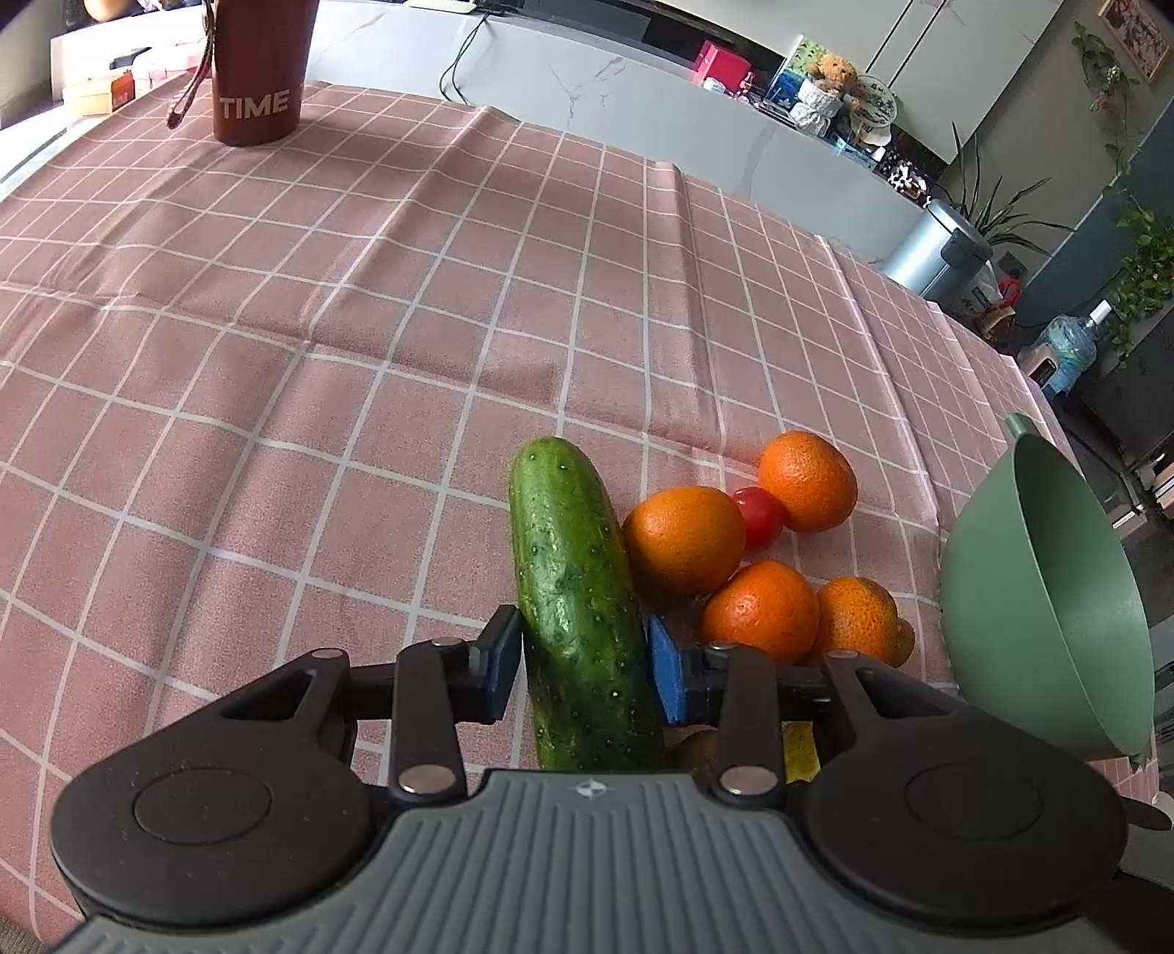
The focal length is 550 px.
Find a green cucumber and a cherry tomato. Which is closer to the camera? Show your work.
Green cucumber: pixel (593, 700), depth ≈ 12.7 cm
Cherry tomato: pixel (760, 508), depth ≈ 21.2 cm
Compare the depths: 12.7 < 21.2
Closer: green cucumber
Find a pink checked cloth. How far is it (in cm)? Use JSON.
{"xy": [279, 369], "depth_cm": 19.4}
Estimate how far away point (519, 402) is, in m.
0.226
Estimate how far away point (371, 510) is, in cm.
18.0
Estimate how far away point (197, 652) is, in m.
0.133
